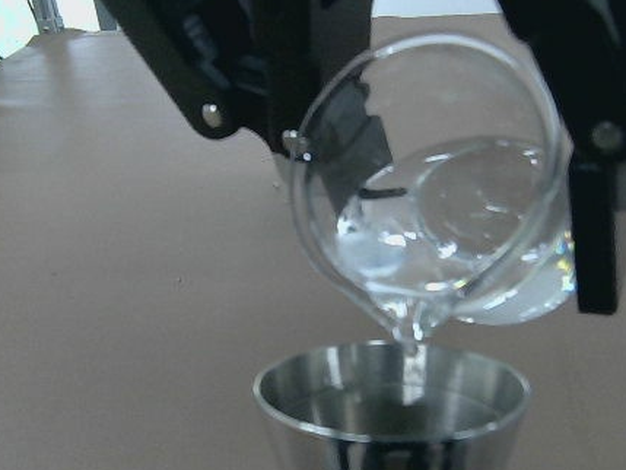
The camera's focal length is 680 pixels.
metal cup position in the image: column 391, row 469
camera depth of point column 488, row 162: 126 mm
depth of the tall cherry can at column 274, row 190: no tall cherry can in view
